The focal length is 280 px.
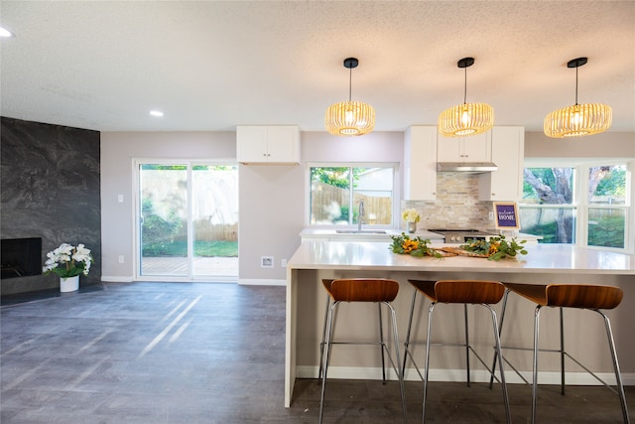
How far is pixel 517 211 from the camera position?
386cm

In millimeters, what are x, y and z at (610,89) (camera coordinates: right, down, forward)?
(2731, -1137, 2578)

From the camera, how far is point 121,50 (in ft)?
6.64

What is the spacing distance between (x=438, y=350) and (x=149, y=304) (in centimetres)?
326

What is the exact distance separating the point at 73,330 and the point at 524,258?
13.0ft

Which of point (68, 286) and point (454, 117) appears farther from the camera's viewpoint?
point (68, 286)

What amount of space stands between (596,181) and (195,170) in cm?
609

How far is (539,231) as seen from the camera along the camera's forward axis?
14.1ft

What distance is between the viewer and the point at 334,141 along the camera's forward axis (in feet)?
13.7

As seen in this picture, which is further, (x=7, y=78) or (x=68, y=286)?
(x=68, y=286)

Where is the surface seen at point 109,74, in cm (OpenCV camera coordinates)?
(-181, -119, 241)

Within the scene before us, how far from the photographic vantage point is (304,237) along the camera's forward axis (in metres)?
3.64

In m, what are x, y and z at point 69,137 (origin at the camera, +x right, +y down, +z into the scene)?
(-3.59, -1.08, 4.01)

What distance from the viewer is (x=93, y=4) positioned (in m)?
1.57

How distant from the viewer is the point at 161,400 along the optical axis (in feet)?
5.85

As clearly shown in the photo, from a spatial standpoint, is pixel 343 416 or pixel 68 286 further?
pixel 68 286

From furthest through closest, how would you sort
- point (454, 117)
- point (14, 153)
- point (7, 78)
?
1. point (14, 153)
2. point (7, 78)
3. point (454, 117)

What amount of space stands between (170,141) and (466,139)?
4.32m

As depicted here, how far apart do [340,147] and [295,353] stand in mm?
3005

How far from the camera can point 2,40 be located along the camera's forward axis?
192cm

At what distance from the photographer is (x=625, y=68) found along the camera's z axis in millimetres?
2174

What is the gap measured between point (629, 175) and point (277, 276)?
17.4 ft

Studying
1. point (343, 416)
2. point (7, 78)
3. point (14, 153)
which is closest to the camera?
point (343, 416)
